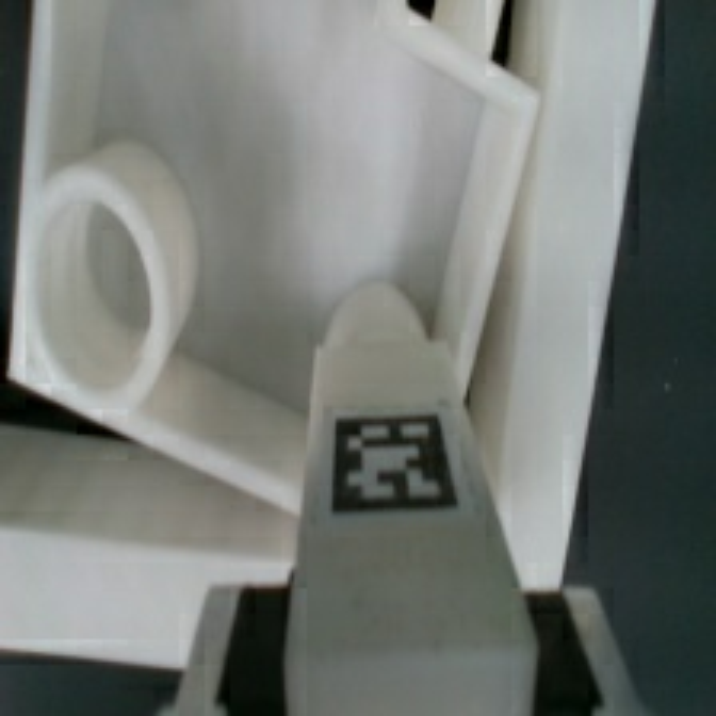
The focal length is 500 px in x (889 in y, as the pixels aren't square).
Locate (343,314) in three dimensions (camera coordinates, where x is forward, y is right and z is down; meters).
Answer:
(0.142, -0.006, -0.006)

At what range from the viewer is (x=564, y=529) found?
129 mm

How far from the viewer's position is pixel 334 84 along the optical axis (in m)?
0.132

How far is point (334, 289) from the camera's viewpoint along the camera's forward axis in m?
0.143

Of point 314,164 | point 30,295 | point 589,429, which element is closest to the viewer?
point 30,295

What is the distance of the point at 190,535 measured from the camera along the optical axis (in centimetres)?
13.2

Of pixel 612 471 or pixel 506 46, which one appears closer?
pixel 506 46

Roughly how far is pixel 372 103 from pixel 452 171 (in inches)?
0.96

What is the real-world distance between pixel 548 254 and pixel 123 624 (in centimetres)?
11.6

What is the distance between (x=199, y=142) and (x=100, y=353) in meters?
0.039

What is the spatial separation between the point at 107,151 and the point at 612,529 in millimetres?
161

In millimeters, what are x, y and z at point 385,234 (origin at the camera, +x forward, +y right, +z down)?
(141, 6, -19)

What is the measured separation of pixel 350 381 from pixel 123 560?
0.068m

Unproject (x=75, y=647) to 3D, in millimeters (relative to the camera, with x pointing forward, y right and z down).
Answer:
(129, -73, 42)

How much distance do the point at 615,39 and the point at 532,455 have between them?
0.181ft

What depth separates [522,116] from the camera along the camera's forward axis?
0.365 ft

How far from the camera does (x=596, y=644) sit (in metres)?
0.074

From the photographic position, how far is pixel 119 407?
4.79 inches

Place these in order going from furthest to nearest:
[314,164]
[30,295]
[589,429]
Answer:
[589,429] > [314,164] > [30,295]

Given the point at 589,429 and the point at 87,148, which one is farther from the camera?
the point at 589,429

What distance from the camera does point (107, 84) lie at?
12.9 cm

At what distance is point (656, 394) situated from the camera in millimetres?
156
